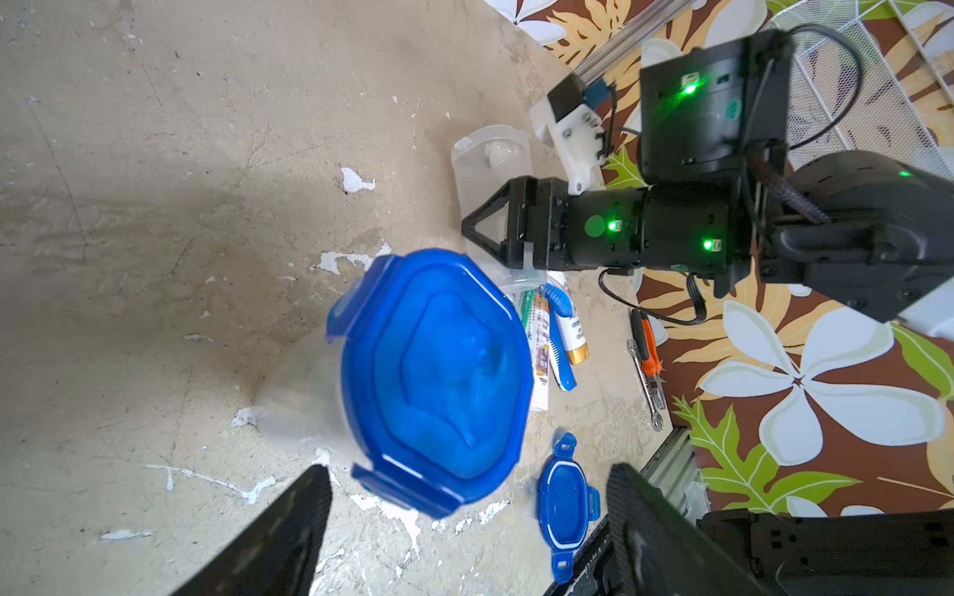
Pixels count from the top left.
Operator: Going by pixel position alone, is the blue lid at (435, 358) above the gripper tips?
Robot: Yes.
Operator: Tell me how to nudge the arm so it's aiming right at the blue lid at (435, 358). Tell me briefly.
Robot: Just 14 millimetres left and 17 millimetres up.
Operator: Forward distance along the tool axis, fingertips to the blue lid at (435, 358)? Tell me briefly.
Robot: The blue lid at (435, 358): 32 millimetres.
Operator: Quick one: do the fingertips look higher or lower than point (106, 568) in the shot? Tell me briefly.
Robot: In the shot, the fingertips appear higher than point (106, 568).
